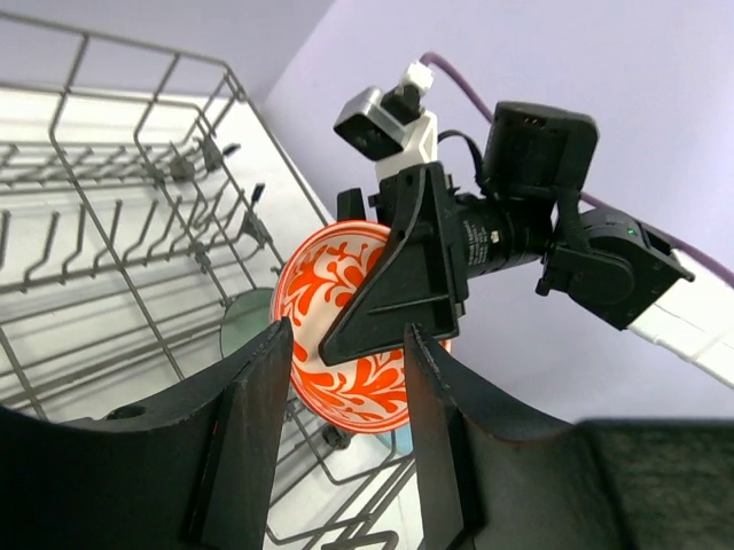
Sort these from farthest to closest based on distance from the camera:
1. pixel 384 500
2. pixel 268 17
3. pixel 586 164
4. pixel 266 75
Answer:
pixel 266 75
pixel 268 17
pixel 384 500
pixel 586 164

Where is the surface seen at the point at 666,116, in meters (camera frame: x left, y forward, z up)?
(-0.372, 0.547, 0.199)

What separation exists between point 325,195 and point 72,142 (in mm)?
428

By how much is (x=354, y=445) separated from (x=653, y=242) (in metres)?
0.391

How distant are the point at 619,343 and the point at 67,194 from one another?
72.5cm

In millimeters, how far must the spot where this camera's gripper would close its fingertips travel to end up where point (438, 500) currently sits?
74

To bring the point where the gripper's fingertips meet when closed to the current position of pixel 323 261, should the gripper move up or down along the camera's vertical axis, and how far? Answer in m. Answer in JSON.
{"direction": "up", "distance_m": 0.027}

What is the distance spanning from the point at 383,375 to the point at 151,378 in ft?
0.880

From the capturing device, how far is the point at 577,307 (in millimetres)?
664

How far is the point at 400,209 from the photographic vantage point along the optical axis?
0.259 metres

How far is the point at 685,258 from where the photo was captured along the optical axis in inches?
12.49

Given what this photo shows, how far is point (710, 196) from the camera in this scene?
54.7 centimetres

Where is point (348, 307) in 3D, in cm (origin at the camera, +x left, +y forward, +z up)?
(0.9, 24.3, -1.6)

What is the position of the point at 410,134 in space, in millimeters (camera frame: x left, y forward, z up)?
(-30, 297, 95)

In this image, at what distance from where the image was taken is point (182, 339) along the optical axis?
46.6 cm

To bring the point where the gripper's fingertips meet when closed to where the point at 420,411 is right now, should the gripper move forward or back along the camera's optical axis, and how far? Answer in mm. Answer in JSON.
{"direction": "back", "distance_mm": 41}

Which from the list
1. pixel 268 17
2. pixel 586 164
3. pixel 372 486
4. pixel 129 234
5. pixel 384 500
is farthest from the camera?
pixel 268 17

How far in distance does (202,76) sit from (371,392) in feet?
1.989

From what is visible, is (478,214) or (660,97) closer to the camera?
(478,214)

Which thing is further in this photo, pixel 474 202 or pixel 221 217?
pixel 221 217

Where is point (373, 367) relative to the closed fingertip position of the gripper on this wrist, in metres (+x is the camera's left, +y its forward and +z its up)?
(-0.011, 0.121, -0.036)

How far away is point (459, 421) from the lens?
72mm

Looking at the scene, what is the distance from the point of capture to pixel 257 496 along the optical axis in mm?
105

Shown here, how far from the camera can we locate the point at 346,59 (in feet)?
2.412

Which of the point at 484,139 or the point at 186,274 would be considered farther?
the point at 484,139

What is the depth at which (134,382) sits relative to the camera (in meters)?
0.414
